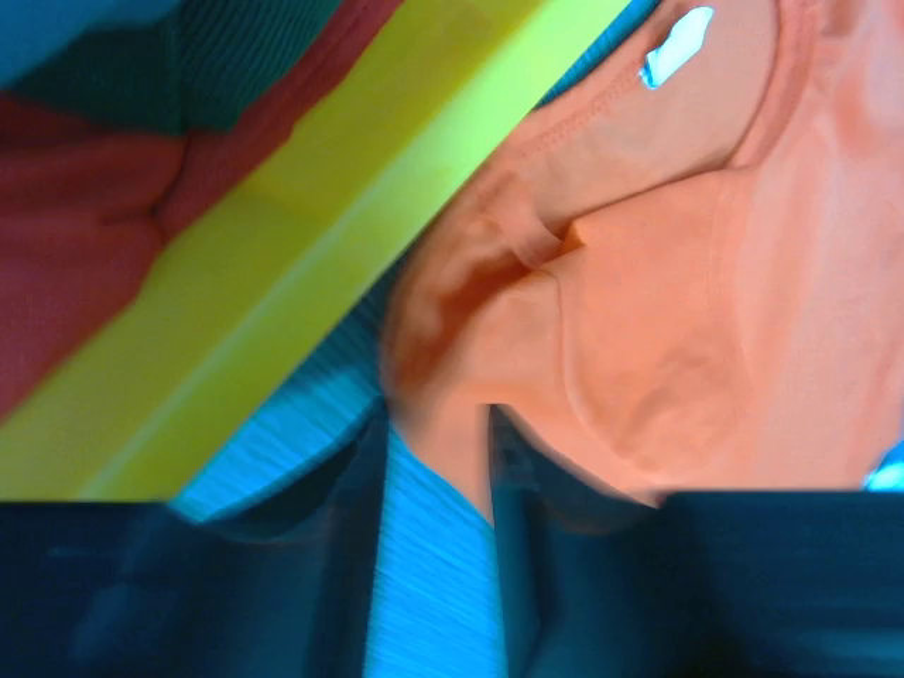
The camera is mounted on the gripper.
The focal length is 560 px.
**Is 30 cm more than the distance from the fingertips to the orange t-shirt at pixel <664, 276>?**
Yes.

